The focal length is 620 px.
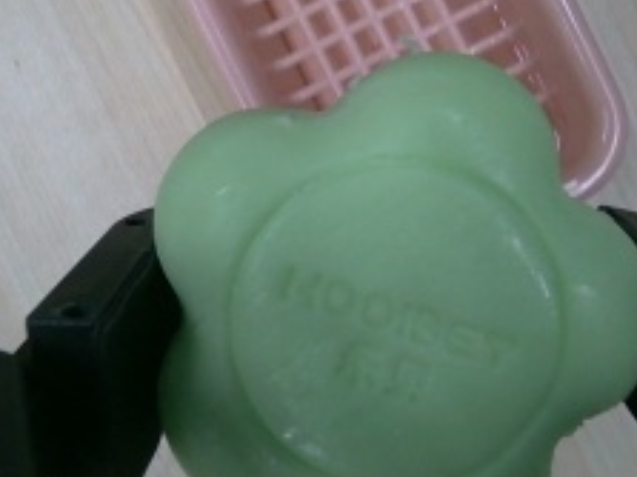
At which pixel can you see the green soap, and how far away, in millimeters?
(401, 315), 63 millimeters

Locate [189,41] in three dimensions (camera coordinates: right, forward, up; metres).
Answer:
(-0.038, 0.181, 0.058)

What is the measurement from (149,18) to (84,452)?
0.480ft

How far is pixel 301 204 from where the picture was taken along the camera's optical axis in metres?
0.064

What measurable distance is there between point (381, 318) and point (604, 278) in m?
0.024

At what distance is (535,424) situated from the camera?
0.215 feet

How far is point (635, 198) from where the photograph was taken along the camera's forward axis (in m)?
0.180

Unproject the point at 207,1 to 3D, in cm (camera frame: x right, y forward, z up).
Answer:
(-2.7, 14.8, 5.8)

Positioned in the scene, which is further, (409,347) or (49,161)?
(49,161)

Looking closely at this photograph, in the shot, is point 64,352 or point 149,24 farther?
point 149,24

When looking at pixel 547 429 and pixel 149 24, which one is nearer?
pixel 547 429

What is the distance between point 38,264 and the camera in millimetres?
186

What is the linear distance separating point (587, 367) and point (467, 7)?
0.411 ft

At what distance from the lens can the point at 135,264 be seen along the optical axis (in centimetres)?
7.3

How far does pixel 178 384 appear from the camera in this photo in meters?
0.074

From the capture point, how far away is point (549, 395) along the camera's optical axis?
6.4 centimetres

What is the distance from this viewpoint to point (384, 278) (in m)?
0.063
